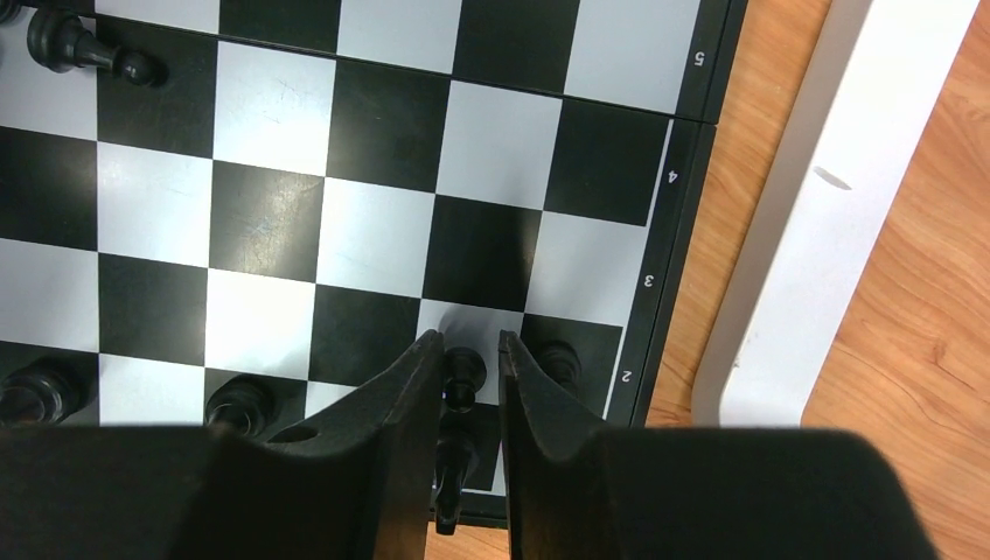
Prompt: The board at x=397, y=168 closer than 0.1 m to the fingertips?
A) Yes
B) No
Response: A)

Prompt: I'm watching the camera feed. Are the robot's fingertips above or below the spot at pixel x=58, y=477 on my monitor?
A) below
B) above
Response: B)

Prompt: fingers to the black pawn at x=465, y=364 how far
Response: 0.008 m

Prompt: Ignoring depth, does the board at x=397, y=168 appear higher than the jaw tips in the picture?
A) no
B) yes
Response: B)

